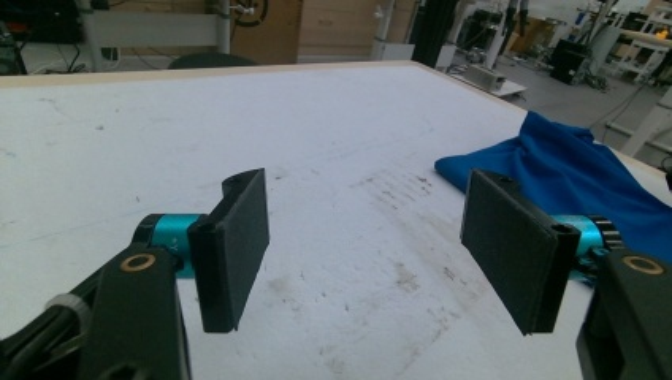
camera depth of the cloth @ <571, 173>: 0.344 m
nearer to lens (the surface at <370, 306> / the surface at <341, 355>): The surface at <341, 355>
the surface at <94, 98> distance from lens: 0.310 m
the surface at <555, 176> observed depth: 0.327 m
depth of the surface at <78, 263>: 0.172 m
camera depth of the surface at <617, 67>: 4.105 m
